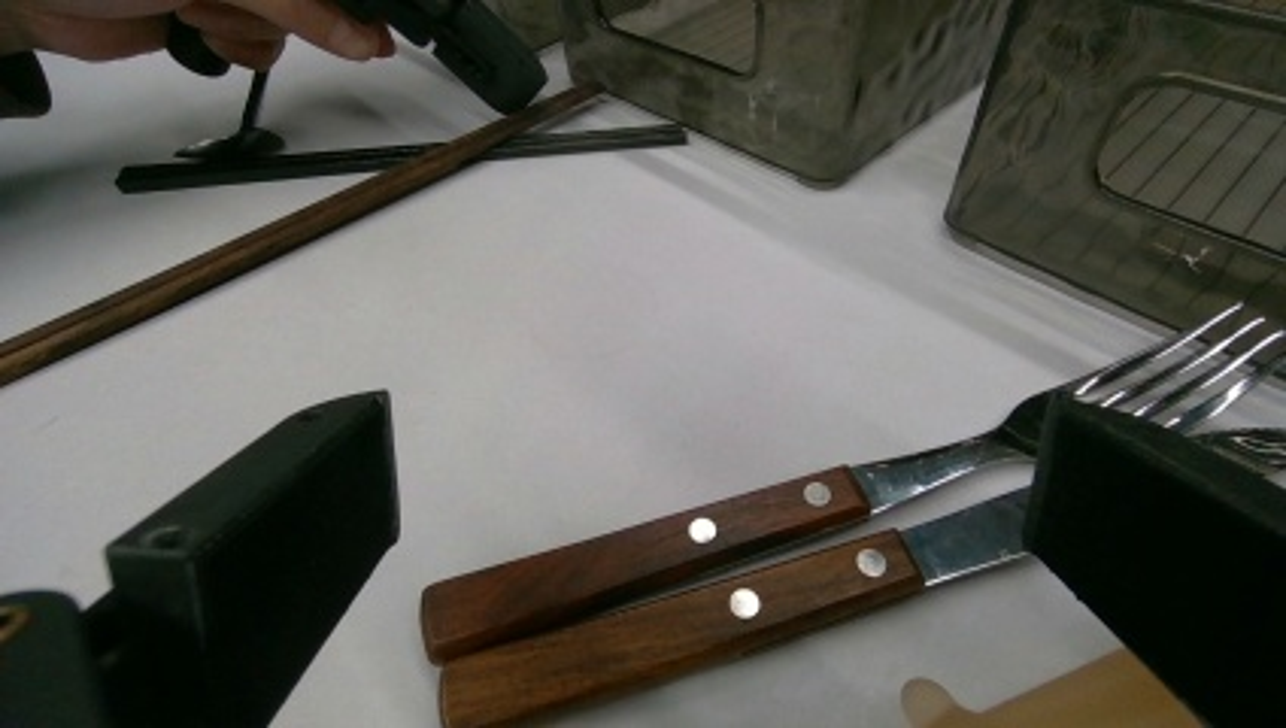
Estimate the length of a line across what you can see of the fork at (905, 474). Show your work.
Real span ≈ 20.5 cm
Endpoints: (426, 641), (1262, 350)
Span in pixels = sqrt((1262 - 426)^2 + (641 - 350)^2) = 885 px
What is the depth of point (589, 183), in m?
0.25
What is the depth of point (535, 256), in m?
0.22
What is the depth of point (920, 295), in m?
0.19
